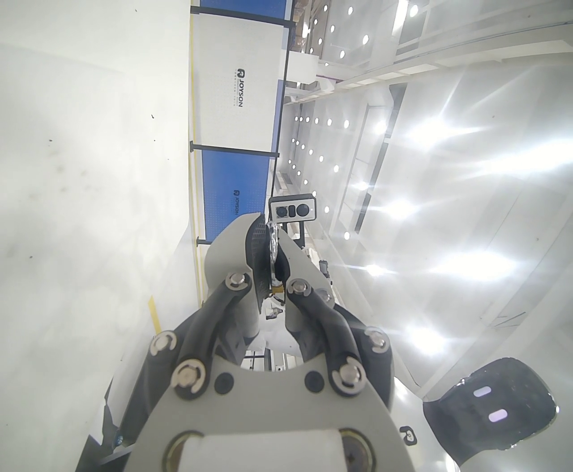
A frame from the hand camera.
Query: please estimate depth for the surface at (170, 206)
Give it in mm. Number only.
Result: 471
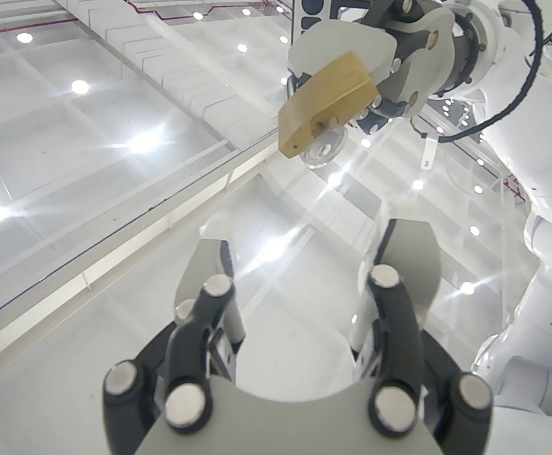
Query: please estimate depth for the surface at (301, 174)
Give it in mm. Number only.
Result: 4149
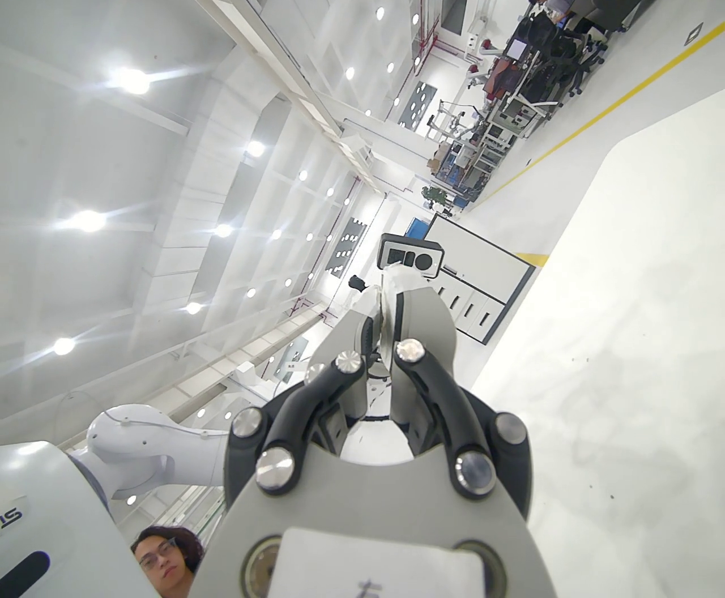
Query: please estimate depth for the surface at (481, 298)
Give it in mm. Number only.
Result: 2153
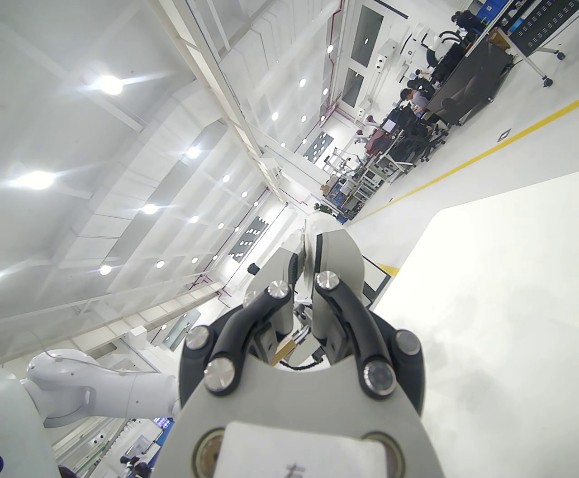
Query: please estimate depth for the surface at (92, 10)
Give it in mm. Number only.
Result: 1910
